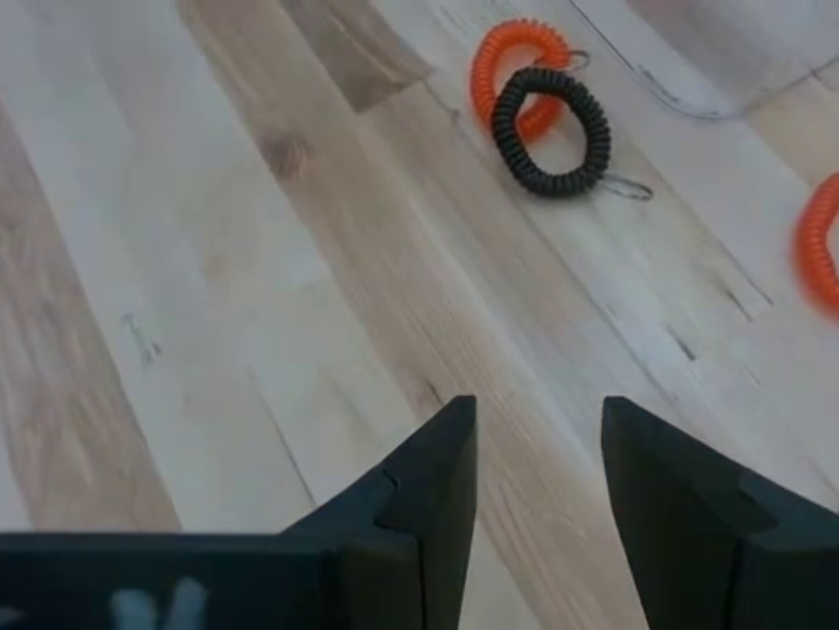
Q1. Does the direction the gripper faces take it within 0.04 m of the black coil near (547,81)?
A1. no

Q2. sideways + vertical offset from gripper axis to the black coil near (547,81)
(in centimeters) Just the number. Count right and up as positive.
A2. [1.4, 6.5]

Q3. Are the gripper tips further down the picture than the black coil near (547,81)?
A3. yes

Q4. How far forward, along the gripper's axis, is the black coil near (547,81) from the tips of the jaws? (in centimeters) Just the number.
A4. 14.6

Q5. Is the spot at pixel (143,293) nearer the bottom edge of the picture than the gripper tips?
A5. no

